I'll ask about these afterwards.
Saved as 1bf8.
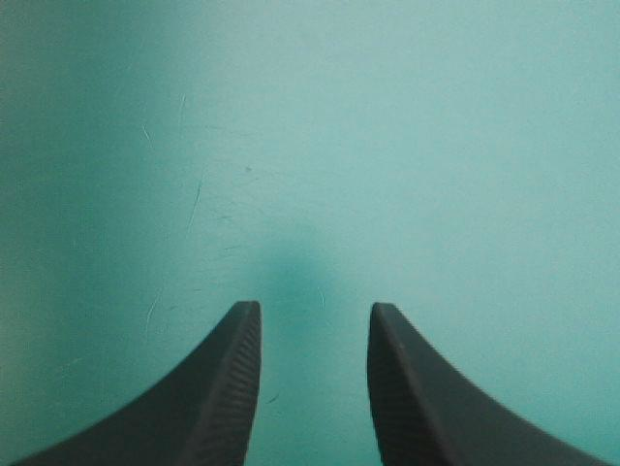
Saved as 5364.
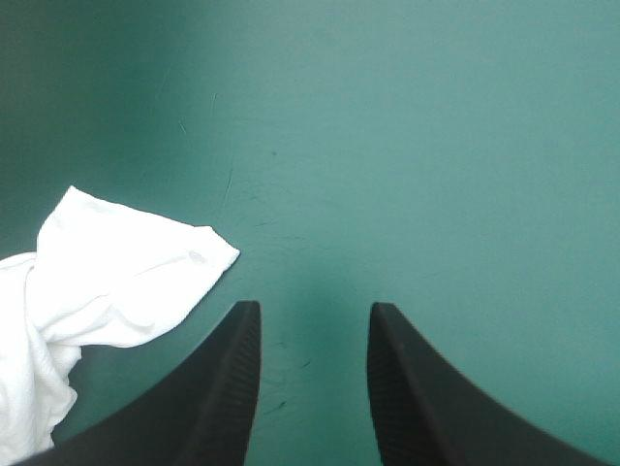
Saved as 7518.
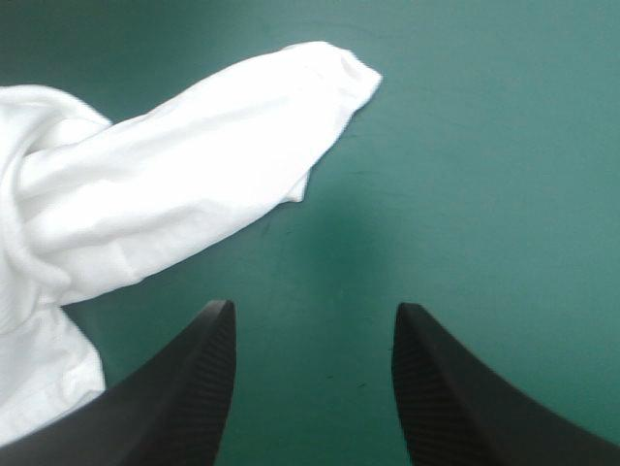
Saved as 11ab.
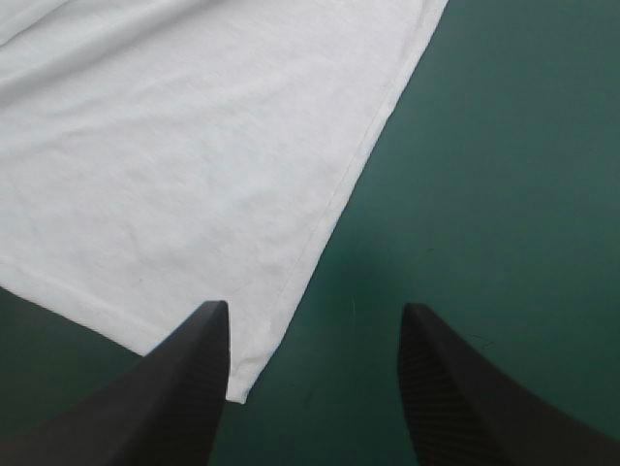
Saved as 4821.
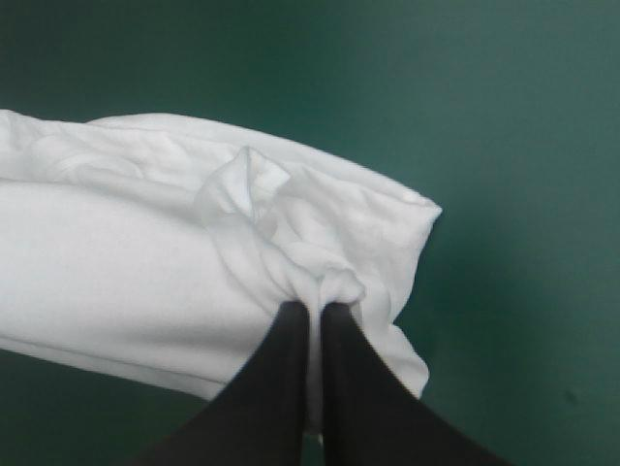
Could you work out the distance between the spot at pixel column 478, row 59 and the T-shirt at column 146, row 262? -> 16.2 cm
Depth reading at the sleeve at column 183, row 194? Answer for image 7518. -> 28.0 cm
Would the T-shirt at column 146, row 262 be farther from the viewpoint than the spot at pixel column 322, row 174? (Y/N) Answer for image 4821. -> N
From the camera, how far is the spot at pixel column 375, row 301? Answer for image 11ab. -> 28.8 cm
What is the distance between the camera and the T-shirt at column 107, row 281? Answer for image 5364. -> 34.9 cm
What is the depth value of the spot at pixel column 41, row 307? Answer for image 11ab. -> 30.6 cm
